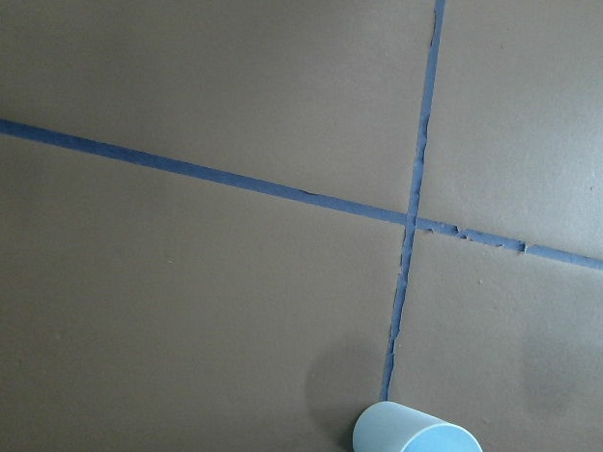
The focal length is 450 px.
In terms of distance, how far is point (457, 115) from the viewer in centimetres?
41.2

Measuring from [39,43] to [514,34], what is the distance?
1.353ft

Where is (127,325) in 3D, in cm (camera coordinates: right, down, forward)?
(-12.5, 7.2, 32.2)

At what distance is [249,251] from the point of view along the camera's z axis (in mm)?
351

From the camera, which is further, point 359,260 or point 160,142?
point 359,260

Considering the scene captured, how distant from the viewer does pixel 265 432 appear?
1.142 feet

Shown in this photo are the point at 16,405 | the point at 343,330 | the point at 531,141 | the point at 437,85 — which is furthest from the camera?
the point at 531,141

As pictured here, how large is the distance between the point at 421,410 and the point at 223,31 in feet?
1.166

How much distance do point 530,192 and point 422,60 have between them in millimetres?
164

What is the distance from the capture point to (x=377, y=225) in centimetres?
38.4

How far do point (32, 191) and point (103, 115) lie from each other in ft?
0.237

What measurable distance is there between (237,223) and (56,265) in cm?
12.9

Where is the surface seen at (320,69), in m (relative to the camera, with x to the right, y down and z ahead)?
(0.016, -0.131, 0.374)

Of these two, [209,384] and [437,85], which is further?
[437,85]

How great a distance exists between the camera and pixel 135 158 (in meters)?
0.328

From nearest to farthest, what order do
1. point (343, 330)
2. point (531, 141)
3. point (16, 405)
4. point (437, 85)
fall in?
point (16, 405), point (343, 330), point (437, 85), point (531, 141)

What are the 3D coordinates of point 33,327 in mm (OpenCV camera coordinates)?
(-183, 70, 304)

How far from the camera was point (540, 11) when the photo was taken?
0.446 metres

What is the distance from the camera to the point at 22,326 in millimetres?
302

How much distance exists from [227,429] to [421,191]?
25.3cm

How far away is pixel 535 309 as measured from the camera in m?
0.429

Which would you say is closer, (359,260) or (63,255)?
(63,255)

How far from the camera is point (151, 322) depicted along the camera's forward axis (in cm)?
32.7
